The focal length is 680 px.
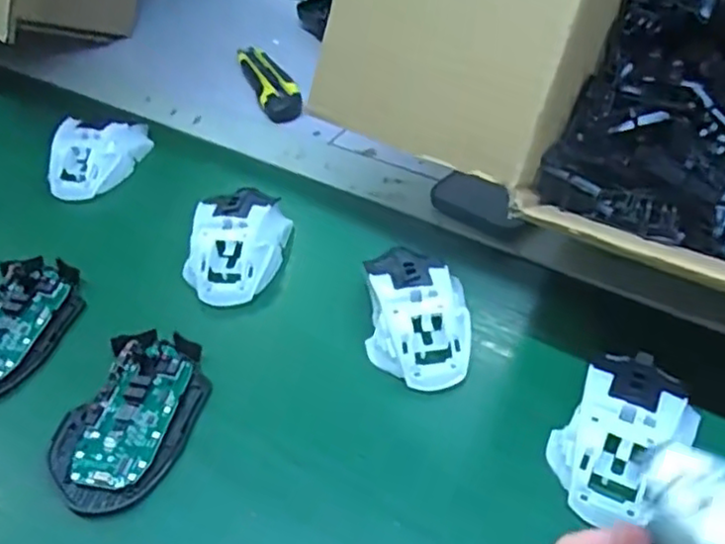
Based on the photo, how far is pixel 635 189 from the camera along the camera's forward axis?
36.1 cm

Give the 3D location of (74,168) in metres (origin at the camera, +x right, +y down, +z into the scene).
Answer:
(-0.243, -0.087, 0.577)

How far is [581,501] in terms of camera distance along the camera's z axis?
13.94 inches

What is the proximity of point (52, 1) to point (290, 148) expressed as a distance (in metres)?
0.322

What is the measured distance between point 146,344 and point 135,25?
1.737 ft

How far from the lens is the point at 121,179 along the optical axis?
1.931 feet

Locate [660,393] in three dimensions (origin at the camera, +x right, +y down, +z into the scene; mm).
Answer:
(162, 66, 372)

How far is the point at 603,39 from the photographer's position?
40.5 centimetres

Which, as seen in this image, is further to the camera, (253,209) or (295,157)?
(295,157)

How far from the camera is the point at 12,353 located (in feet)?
1.455

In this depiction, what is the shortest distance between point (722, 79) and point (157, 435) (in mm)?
379

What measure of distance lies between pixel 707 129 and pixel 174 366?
0.336 meters

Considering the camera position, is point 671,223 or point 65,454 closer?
point 671,223

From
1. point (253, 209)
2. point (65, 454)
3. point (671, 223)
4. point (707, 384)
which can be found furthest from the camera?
point (707, 384)

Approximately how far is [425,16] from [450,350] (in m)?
0.477

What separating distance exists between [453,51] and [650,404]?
0.550 metres

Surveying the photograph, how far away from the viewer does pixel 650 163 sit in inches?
13.86

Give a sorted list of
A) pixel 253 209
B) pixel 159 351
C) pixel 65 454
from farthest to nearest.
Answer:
1. pixel 253 209
2. pixel 159 351
3. pixel 65 454

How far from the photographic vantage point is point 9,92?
72.4 centimetres

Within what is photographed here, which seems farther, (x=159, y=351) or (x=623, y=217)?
(x=159, y=351)

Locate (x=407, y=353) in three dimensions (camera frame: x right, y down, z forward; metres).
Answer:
(0.028, 0.050, 0.419)

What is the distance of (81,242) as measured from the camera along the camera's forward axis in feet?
1.712

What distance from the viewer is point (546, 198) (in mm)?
387
